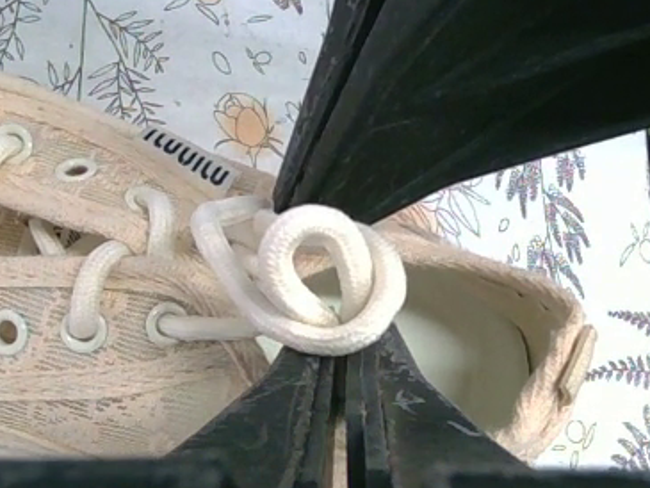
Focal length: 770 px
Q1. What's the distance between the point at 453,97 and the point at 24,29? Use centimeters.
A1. I'd say 16.2 centimeters.

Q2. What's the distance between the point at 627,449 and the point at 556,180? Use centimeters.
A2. I'd say 9.5 centimeters.

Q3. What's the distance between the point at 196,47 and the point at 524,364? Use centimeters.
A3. I'd say 15.0 centimeters.

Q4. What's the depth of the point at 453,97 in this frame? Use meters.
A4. Estimated at 0.127 meters.

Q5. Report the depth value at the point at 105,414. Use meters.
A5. Approximately 0.151 meters.

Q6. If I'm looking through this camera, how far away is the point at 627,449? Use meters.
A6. Estimated at 0.249 meters.

